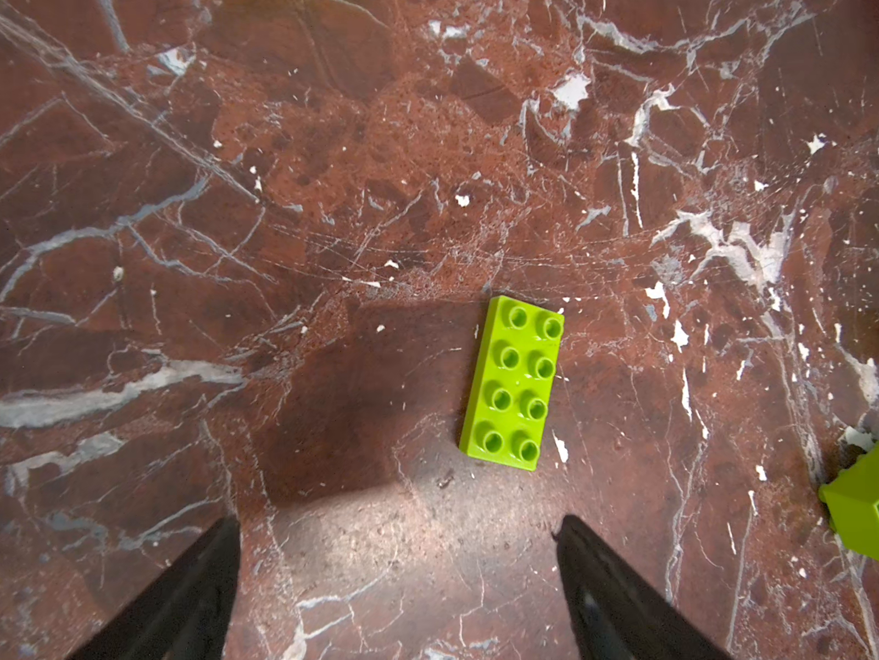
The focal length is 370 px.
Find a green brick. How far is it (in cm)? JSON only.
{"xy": [511, 383], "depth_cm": 15.4}
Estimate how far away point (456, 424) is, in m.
0.159
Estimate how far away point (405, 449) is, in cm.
15.4
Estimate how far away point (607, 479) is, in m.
0.173
